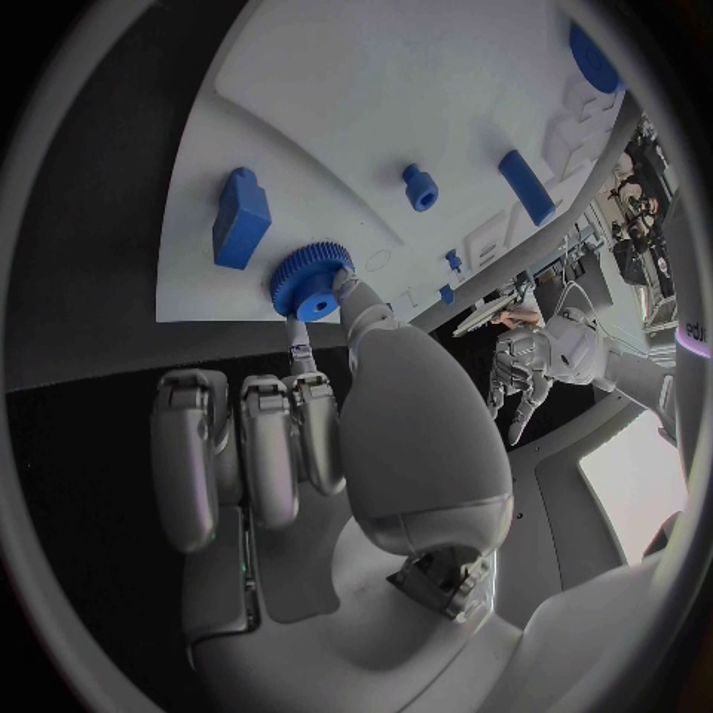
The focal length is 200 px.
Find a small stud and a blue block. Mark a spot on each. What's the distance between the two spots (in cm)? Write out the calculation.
Small stud: pixel (421, 186), depth ~ 6.8 cm
Blue block: pixel (241, 216), depth ~ 4.9 cm
Gap across the image ~ 6.6 cm
Depth gap = 6.8 - 4.9 = 1.9 cm
Total distance = sqrt(gap across the image**2 + depth gap**2) = sqrt(6.6**2 + 1.9**2) = 6.9 cm
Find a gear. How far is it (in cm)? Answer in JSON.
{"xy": [314, 281], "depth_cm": 11.7}
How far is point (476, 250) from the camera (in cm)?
19.5
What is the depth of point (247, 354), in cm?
20.6
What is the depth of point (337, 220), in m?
0.10
